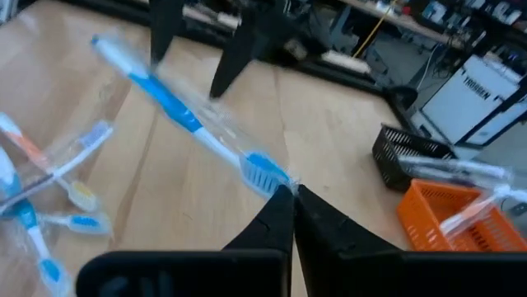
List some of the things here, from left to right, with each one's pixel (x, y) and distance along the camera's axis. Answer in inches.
wrapped white toothbrush: [67, 153], 10.8 in
wrapped white toothbrush: [78, 193], 9.7 in
black plastic basket: [390, 143], 16.7 in
orange plastic basket: [425, 205], 13.2 in
wrapped white toothbrush: [479, 208], 15.0 in
wrapped white toothbrush: [501, 174], 16.4 in

